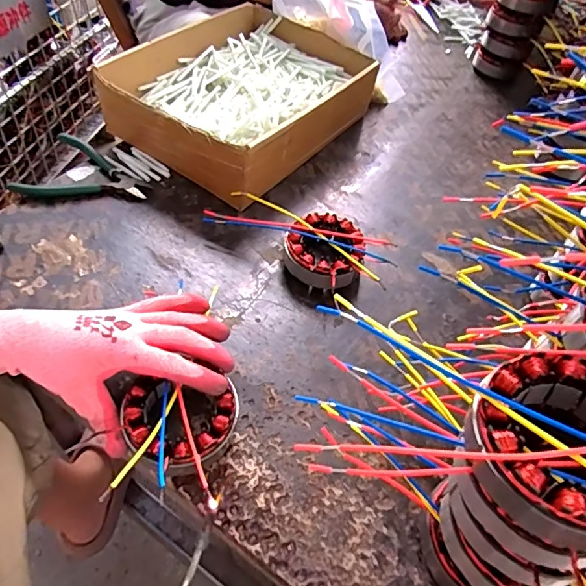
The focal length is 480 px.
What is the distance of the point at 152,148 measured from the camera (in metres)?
0.591

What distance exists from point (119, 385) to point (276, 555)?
0.604 ft

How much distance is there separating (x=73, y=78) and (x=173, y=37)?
71.6 cm

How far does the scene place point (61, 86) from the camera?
45.38 inches

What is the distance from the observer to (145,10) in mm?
983

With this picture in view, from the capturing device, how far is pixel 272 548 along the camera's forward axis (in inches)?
14.01

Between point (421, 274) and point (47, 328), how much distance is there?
0.378 metres

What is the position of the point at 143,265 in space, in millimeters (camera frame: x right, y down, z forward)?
(-156, -30, 495)

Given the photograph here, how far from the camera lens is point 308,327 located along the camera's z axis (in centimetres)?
47.6

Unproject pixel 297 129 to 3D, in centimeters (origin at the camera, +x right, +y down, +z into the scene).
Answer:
(0.5, -19.4, 55.2)

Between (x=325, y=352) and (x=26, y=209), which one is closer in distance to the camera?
(x=325, y=352)

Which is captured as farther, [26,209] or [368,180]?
[368,180]

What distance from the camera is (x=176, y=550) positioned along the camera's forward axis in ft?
2.357

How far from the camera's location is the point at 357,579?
351mm

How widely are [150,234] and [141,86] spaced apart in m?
0.231

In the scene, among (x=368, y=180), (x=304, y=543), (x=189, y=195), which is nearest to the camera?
(x=304, y=543)

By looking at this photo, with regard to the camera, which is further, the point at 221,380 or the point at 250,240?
the point at 250,240

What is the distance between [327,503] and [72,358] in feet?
0.726

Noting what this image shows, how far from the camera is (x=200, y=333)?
395mm

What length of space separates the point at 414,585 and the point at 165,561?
620mm

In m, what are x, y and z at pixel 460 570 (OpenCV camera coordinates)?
(0.106, 0.175, 0.318)

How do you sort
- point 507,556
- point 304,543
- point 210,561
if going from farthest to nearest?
point 210,561, point 304,543, point 507,556

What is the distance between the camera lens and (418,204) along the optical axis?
617mm
